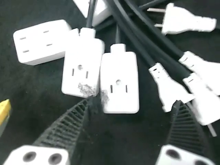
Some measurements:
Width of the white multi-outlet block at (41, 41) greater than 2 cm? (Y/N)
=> Y
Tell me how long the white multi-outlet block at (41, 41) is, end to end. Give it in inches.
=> Roughly 1.9 in at its longest.
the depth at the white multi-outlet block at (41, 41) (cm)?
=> Its depth is about 13.2 cm.
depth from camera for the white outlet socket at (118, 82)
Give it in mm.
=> Close to 123 mm.
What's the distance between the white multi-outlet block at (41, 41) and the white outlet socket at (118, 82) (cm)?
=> Roughly 7.4 cm.
